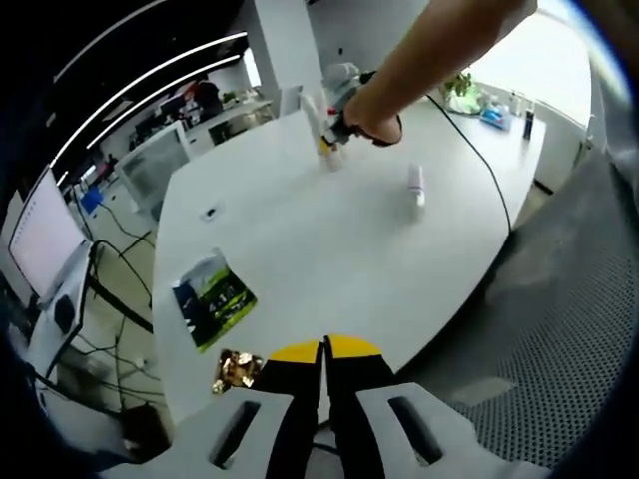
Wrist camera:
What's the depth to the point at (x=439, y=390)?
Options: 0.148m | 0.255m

0.148m

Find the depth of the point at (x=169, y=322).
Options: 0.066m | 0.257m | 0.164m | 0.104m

0.257m

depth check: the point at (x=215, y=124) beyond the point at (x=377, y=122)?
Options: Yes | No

Yes

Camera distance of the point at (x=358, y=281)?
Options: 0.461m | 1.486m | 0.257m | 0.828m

0.257m

